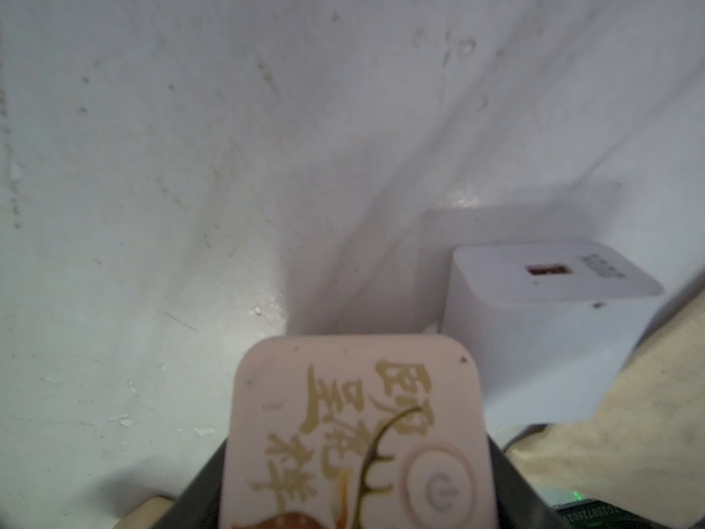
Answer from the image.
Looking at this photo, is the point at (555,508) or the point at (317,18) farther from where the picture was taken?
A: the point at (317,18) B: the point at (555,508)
B

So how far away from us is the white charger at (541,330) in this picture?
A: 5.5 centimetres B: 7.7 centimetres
B

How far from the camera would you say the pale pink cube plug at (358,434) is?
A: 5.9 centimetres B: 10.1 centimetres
A

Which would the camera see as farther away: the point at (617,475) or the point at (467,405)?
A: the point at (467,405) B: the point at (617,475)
B

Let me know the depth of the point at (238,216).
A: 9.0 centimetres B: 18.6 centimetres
A

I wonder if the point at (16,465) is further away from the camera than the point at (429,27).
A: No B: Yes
B

